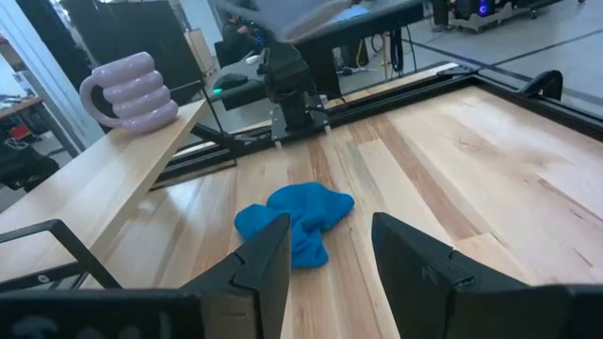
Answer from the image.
Looking at this photo, would you say the spot at pixel (285,253) is nearer to the camera than the spot at pixel (399,24)?

yes

What is the Euclidean distance between the spot at pixel (531,33) and the spot at pixel (399,24)?

The real-world distance between the spot at pixel (531,33) and the spot at pixel (399,24) is approximately 133.9 inches.

What is the Euclidean distance between the spot at pixel (330,275) and the spot at pixel (580,220)?

The actual distance between the spot at pixel (330,275) and the spot at pixel (580,220) is close to 9.8 inches.

Can you estimate how far the spot at pixel (525,40) is from the spot at pixel (285,253)?

A string stretched from the spot at pixel (285,253) to the spot at pixel (525,40) would measure 163.3 inches.

The spot at pixel (580,220) is how far from the camera?

The z-distance from the camera to the spot at pixel (580,220) is 11.5 inches.

